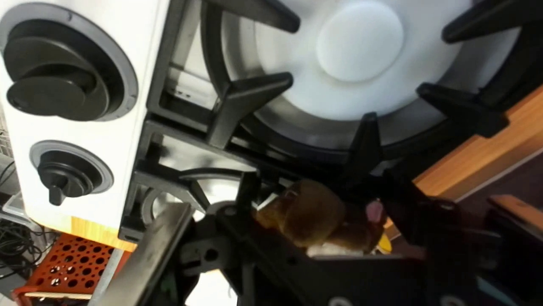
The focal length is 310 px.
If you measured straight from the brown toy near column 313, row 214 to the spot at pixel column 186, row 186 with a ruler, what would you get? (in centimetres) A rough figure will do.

About 7 centimeters

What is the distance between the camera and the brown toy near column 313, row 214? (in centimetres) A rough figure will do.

About 14 centimeters

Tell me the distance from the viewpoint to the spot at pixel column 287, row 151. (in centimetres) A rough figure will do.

About 15 centimeters

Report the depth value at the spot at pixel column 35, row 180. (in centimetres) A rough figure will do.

About 21 centimeters

